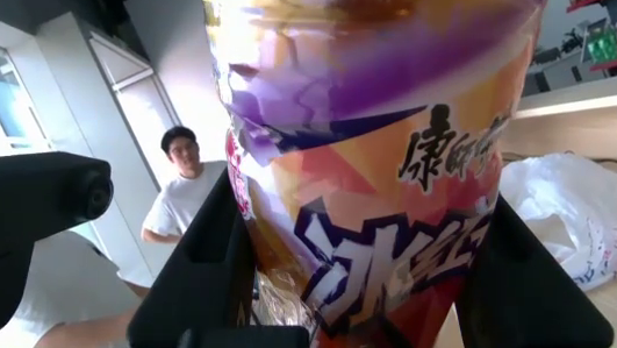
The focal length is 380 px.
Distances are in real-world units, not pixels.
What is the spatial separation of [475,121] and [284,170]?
35 mm

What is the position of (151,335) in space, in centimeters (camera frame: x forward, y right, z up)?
(6.8, -2.7, -2.8)

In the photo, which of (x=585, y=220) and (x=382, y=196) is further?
(x=585, y=220)

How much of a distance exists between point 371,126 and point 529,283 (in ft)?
0.154

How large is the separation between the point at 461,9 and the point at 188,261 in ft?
0.231

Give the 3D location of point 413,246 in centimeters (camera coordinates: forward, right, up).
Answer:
(7.5, 2.1, -1.4)

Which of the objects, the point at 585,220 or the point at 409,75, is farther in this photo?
the point at 585,220

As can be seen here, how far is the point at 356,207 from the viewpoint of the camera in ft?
0.228

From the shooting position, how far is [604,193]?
1.842 ft

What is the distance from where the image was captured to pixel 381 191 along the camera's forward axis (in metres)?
0.068

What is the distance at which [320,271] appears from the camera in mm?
79

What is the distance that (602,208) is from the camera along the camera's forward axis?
0.550 meters

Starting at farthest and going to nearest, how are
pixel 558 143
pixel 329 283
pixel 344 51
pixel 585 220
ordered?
pixel 558 143
pixel 585 220
pixel 329 283
pixel 344 51

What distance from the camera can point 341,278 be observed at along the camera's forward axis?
7.8cm

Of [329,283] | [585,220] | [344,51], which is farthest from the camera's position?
[585,220]

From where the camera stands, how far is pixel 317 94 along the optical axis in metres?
0.061

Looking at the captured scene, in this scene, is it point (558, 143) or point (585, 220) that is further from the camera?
point (558, 143)

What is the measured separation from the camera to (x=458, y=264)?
82mm

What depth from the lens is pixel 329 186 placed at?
0.224 ft

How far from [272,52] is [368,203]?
0.102 feet

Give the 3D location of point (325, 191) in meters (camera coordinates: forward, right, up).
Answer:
(0.069, 0.003, -0.003)

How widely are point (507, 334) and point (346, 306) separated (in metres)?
0.031
